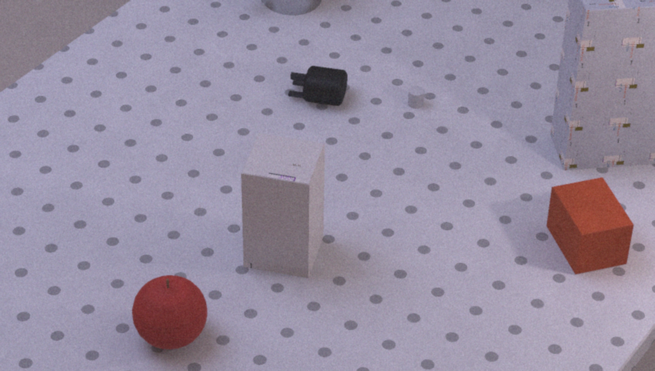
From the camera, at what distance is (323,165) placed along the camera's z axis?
163.1 cm

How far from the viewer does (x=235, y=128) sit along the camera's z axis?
6.024 feet

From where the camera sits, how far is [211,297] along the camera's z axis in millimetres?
1633

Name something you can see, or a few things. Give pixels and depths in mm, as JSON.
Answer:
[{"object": "plug", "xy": [320, 85], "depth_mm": 1849}, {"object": "box", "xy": [283, 205], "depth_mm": 1598}]

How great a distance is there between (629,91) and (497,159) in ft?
0.550

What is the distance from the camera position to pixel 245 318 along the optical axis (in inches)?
63.40

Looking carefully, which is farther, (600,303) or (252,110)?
(252,110)

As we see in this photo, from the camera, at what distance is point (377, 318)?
1614 millimetres

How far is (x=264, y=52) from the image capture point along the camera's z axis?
6.383 feet

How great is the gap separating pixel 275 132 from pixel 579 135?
338 mm

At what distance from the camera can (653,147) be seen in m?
1.782

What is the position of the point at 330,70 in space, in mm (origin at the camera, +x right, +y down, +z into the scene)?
(3, -131, 1864)

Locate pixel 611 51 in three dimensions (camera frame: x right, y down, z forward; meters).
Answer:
(0.293, -0.138, 1.689)

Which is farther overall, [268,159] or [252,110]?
[252,110]

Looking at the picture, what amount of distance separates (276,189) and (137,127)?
1.000 feet

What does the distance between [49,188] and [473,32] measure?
56.0cm

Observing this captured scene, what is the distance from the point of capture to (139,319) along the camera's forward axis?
1.546 meters

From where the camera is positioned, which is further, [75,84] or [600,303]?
[75,84]
